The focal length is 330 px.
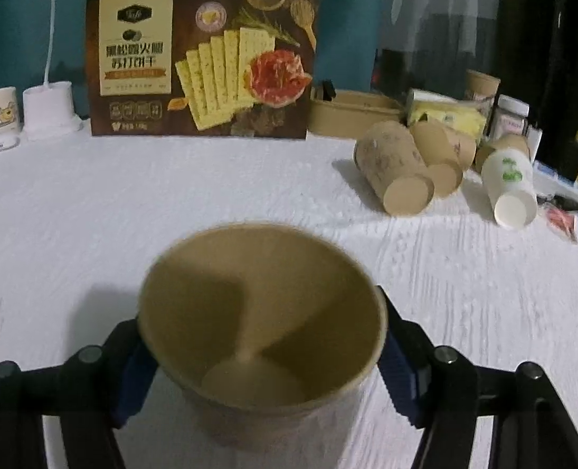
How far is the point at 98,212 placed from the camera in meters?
0.26

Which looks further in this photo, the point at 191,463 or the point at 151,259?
the point at 151,259

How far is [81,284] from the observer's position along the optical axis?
0.625 ft

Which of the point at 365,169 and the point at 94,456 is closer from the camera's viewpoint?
the point at 94,456

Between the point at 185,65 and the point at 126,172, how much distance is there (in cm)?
17.3

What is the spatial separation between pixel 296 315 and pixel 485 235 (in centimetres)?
26.2

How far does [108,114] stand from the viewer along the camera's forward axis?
15.80 inches

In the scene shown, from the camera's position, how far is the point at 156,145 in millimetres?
405

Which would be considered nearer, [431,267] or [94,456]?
[94,456]

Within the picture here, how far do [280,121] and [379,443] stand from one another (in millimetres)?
418

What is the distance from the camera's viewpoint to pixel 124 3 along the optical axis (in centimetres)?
31.2

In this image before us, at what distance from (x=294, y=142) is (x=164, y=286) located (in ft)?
1.27

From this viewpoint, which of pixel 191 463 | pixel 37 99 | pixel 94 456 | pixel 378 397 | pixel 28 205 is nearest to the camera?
pixel 94 456

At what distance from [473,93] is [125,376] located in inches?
25.94

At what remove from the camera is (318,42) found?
483 millimetres

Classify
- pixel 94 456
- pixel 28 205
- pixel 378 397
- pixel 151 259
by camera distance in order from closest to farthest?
pixel 94 456, pixel 378 397, pixel 151 259, pixel 28 205

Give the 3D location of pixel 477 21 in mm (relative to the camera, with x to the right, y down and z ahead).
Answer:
(791, -831, 932)

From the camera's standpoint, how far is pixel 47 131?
1.289 feet

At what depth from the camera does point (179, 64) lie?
37.8 cm

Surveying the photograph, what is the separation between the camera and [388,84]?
99.5 cm

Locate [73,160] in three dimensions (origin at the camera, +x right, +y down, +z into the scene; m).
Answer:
(-0.279, -0.090, 0.343)

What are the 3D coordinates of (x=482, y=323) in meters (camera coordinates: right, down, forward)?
(0.142, 0.068, 0.201)

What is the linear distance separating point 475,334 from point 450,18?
4.564ft
